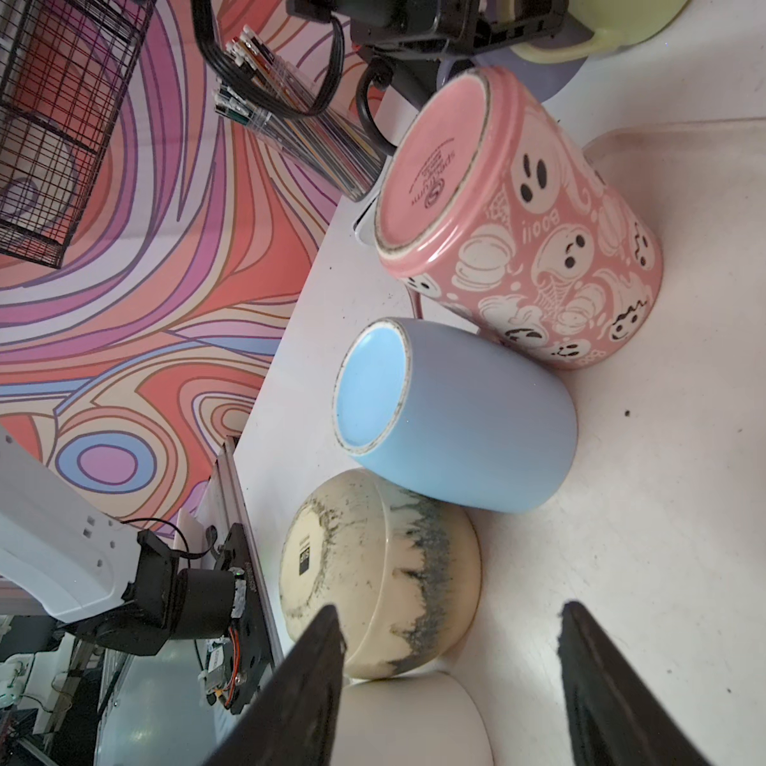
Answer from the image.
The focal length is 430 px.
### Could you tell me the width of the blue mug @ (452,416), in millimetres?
71

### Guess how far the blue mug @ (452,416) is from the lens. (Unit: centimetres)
17.4

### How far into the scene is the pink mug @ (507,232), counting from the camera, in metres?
0.155

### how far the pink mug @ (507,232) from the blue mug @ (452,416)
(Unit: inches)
2.7

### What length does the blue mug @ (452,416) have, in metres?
0.121

